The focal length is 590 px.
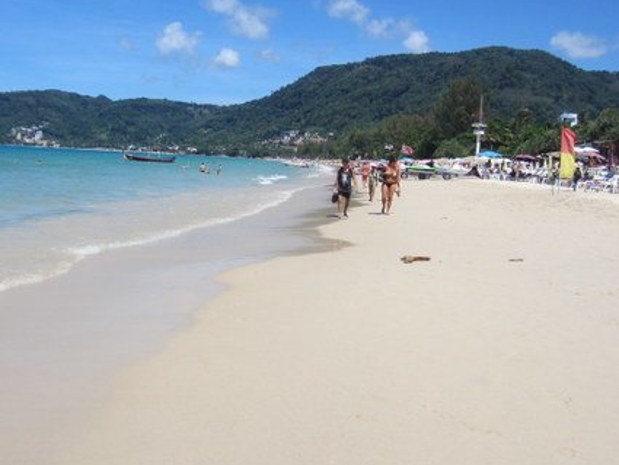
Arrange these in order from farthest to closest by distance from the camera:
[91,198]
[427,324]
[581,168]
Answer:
[581,168]
[91,198]
[427,324]

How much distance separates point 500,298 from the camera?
22.0ft

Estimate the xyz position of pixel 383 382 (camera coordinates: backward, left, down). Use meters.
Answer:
(-4.16, -0.51, 1.04)

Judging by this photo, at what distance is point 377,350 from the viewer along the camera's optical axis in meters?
4.85

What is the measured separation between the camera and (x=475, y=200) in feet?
82.9

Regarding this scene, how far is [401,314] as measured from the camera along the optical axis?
5.97m

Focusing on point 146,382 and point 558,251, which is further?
point 558,251

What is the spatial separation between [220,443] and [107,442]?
63 cm

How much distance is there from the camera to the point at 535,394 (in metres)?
4.04

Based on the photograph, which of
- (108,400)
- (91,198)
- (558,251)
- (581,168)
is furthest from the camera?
(581,168)

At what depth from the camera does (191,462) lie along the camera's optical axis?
298cm

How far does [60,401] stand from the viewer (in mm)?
3712

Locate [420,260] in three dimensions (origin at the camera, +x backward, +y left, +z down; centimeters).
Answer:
(-918, -168, 42)

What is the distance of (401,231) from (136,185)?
78.4 feet

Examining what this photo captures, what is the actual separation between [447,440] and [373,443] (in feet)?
1.38

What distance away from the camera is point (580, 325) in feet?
18.6

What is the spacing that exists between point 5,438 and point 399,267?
20.3 ft

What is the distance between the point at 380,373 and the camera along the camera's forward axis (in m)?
4.34

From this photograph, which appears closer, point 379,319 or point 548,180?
point 379,319

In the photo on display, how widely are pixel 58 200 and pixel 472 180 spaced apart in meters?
36.1

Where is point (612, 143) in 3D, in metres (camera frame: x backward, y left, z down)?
(-58.59, -28.81, -8.52)

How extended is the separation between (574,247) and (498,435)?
818cm
